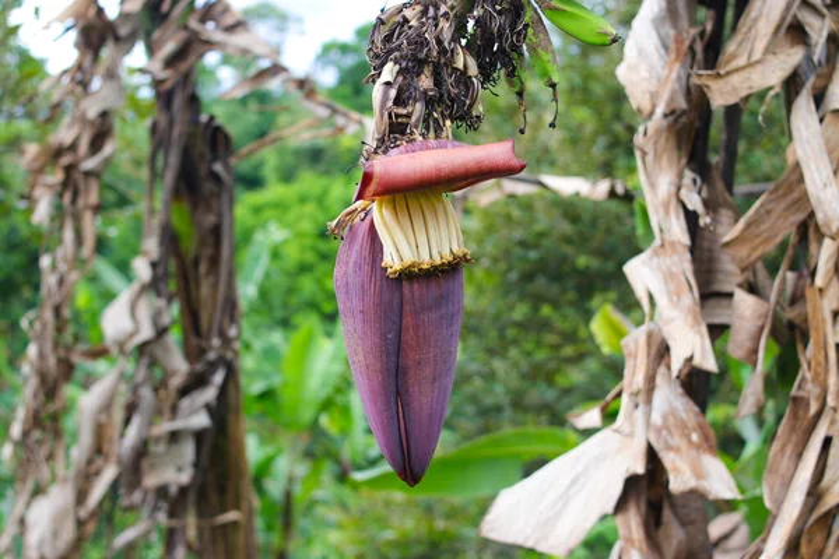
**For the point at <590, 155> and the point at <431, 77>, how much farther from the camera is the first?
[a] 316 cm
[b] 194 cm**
[a] 316 cm

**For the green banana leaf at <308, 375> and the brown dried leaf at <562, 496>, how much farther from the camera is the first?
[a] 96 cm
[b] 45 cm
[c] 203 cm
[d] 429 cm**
[c] 203 cm

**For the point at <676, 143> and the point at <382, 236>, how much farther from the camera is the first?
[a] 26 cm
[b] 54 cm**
[b] 54 cm

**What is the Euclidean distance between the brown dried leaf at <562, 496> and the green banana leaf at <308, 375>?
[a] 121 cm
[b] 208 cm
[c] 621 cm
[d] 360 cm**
[b] 208 cm

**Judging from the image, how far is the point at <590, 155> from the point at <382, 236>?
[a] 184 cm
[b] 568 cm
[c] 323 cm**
[c] 323 cm

